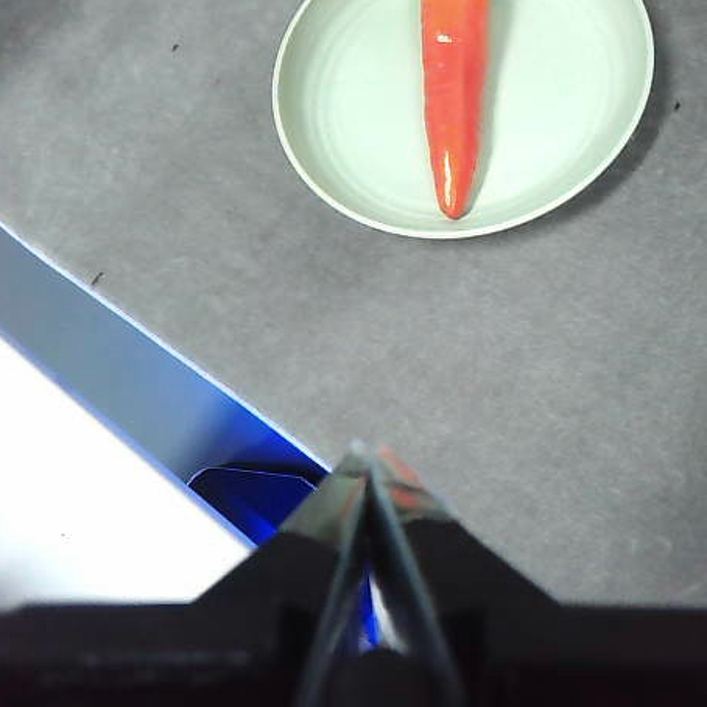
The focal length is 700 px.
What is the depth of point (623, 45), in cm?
36.3
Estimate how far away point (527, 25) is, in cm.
39.2
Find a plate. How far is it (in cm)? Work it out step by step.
Position in the image: (570, 33)
Edge pixels: (273, 98), (647, 98)
Apparent size = 647 - 273 = 374 px
Physical size ≈ 19.3 cm
Depth = focal length · physical size / apparent size = 700 · 19.3 / 374 = 36.1 cm
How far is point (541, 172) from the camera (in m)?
0.362
